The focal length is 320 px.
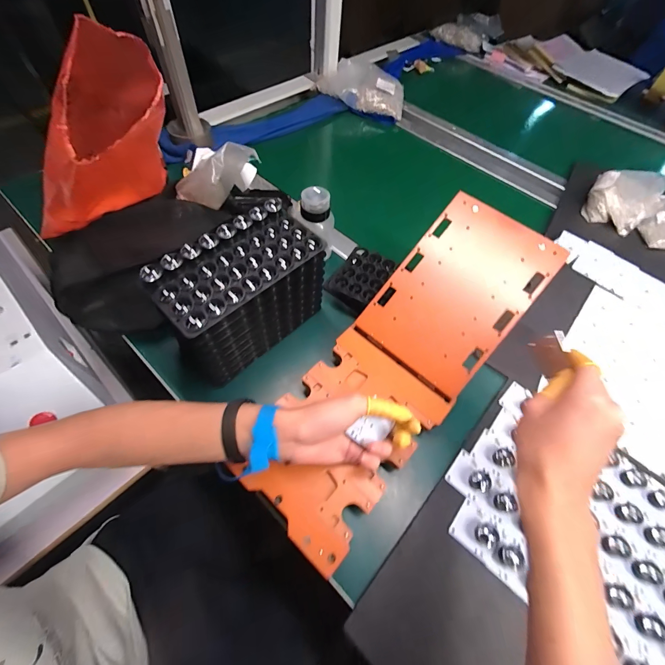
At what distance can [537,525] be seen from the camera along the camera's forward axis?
253mm

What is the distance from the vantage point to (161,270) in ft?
1.09

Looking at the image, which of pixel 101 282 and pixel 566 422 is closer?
pixel 566 422

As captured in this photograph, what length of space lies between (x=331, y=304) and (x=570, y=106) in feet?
3.45

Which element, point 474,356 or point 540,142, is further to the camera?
point 540,142

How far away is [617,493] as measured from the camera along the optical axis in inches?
15.09

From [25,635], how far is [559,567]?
0.43m

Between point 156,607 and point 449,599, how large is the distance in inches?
15.74

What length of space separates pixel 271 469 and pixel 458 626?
0.24 metres

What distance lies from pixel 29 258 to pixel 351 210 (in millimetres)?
855

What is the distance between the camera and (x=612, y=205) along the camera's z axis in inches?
24.88

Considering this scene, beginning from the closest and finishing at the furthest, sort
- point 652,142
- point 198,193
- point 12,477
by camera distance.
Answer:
point 12,477, point 198,193, point 652,142

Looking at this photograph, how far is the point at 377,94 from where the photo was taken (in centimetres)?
79.9

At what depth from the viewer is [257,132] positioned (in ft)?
2.38

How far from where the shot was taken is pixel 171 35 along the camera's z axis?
0.55 meters

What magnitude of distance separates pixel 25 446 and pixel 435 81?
1.32 metres

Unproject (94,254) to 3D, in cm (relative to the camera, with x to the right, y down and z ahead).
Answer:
(-35.8, -11.7, 47.6)

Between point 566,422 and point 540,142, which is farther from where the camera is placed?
point 540,142

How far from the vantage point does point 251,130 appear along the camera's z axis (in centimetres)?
73.9

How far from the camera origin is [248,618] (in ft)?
1.49

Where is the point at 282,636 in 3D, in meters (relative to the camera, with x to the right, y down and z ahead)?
(-0.069, 0.424, 0.444)

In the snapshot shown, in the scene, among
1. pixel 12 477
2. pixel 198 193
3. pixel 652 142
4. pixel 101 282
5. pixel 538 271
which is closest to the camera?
pixel 12 477

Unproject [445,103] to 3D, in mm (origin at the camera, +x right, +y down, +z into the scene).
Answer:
(374, -756, 1047)
